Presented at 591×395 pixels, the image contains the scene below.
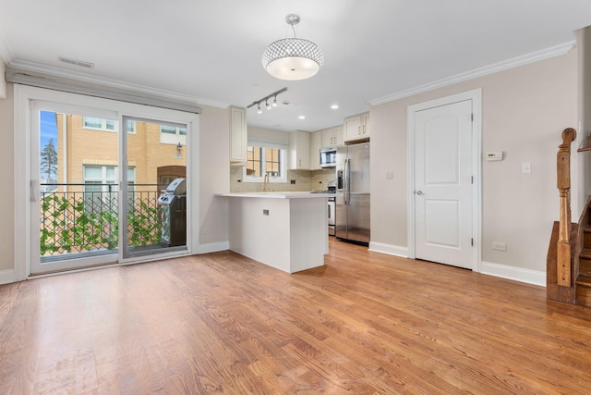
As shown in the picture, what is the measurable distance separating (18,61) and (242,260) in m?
3.41

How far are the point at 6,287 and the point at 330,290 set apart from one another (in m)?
3.38

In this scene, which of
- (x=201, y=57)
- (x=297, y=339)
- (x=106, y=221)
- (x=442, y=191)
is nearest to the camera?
(x=297, y=339)

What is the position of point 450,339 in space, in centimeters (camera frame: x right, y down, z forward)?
(103, 94, 183)

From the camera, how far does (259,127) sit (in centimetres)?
614

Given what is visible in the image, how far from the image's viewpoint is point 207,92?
4094 mm

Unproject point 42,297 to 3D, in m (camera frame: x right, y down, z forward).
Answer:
(-2.37, 0.94, 2.58)

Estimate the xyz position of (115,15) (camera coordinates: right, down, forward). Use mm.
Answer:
(-1466, -1484, 2242)

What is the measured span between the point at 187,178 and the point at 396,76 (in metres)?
3.32

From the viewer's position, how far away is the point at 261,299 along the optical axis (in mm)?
2512

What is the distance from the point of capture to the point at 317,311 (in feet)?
7.41

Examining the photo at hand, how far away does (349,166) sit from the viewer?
16.9ft

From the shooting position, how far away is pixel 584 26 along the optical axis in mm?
2400

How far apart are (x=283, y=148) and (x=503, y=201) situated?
179 inches

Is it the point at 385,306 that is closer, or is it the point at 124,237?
the point at 385,306

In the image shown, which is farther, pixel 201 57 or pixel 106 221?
pixel 106 221

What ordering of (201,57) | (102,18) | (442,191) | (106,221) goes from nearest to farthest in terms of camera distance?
1. (102,18)
2. (201,57)
3. (442,191)
4. (106,221)

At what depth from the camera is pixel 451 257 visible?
3590mm

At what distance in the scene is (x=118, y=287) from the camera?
2848 mm

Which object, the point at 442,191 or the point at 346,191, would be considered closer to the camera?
the point at 442,191

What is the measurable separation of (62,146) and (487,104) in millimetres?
5484

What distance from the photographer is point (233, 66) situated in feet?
10.5

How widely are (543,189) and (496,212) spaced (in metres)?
0.49
